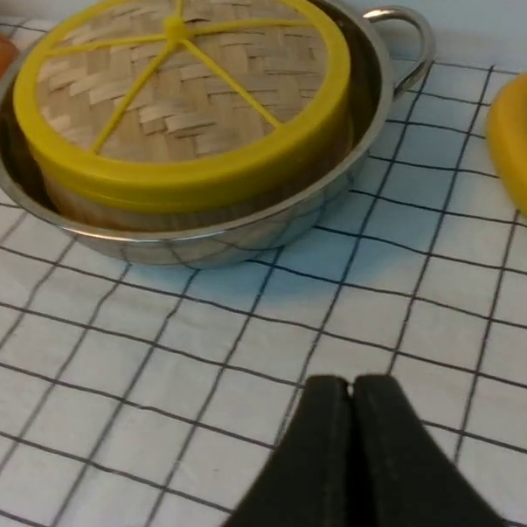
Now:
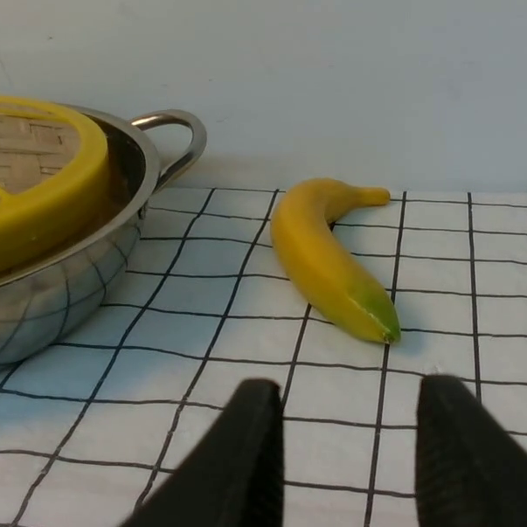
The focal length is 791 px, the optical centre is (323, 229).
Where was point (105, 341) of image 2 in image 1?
[348, 228]
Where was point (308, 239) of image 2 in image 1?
[521, 151]
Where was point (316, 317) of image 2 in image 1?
[524, 223]
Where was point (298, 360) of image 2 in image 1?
[507, 266]
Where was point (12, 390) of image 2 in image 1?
[283, 266]
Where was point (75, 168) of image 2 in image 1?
[327, 90]
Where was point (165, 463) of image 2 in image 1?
[402, 348]
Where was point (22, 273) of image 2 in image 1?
[296, 198]
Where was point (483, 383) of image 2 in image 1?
out of view
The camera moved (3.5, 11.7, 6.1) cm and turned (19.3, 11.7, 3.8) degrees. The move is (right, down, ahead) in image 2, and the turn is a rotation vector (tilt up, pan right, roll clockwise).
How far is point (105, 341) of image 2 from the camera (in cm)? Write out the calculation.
Same point in image 1: (348, 228)
Lens distortion: small
With the camera's turn undone = (348, 228) rotated by (-19.3, -11.7, -3.8) degrees = (190, 512)
Parallax in y = 512 − 341 = 171 px
Pixels from centre = 512 − 229 = 283 px
Depth = (focal length × move down − pixels from centre × move ahead) / parallax = (791 × 11.7 − 283 × 6.1) / 171 = (9254.7 − 1726.3) / 171 = 7528.4 / 171 = 44.0 cm
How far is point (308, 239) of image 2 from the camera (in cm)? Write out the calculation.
Same point in image 1: (521, 151)
Lens distortion: small
With the camera's turn undone = (521, 151) rotated by (-19.3, -11.7, -3.8) degrees = (360, 413)
Parallax in y = 413 − 239 = 174 px
Pixels from centre = 413 − 229 = 184 px
Depth = (focal length × move down − pixels from centre × move ahead) / parallax = (791 × 11.7 − 184 × 6.1) / 174 = (9254.7 − 1122.4) / 174 = 8132.3 / 174 = 46.7 cm
